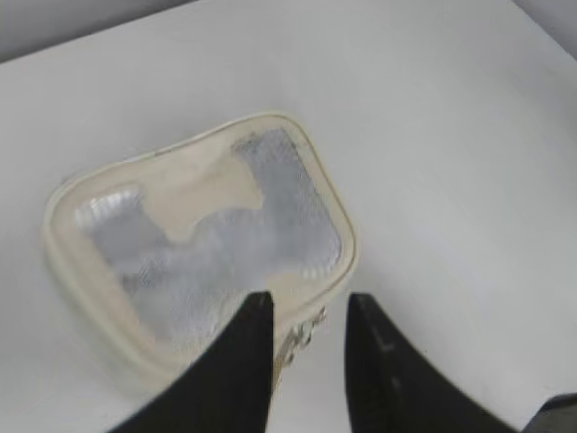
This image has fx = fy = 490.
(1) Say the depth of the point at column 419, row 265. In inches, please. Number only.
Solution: 19.1
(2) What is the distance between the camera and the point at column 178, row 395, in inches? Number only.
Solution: 3.0
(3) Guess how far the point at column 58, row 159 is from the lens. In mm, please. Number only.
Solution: 432
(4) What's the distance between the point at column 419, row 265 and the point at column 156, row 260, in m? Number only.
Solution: 0.288
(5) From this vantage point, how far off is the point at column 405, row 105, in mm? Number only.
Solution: 564
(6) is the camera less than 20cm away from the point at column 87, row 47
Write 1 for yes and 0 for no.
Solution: 0
